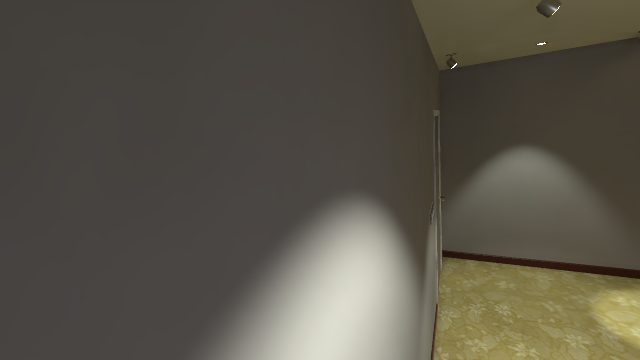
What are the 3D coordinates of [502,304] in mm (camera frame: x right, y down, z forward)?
(1906, 1300, 2845)

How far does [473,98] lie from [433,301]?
2.441 m

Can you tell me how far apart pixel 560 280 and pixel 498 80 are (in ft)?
7.947

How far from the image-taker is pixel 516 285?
10.253 feet

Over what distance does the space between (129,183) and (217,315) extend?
0.456 ft

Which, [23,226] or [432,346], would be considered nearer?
[23,226]

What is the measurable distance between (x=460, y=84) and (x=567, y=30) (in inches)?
49.18

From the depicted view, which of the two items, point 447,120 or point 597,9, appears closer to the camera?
point 597,9

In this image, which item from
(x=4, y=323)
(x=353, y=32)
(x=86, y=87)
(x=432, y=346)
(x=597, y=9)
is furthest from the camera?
(x=432, y=346)

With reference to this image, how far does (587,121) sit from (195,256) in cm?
410.5

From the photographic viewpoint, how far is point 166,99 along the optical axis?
201mm

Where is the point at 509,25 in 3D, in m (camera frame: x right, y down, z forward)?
(1.298, -1.059, 1.866)

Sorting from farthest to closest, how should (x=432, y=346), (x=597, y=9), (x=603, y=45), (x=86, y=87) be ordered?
(x=603, y=45) > (x=432, y=346) > (x=597, y=9) > (x=86, y=87)

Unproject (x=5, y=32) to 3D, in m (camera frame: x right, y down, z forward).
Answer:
(-0.149, -0.070, 0.129)

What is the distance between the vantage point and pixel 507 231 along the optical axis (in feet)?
11.491

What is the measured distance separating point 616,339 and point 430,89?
2.629 metres

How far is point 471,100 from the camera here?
336.8cm

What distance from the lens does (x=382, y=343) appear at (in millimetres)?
779

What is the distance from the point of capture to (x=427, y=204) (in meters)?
1.996

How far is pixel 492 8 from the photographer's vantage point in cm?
152.0

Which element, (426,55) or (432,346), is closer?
(426,55)

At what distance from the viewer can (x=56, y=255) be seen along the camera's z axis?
145 mm

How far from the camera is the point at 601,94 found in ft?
9.358
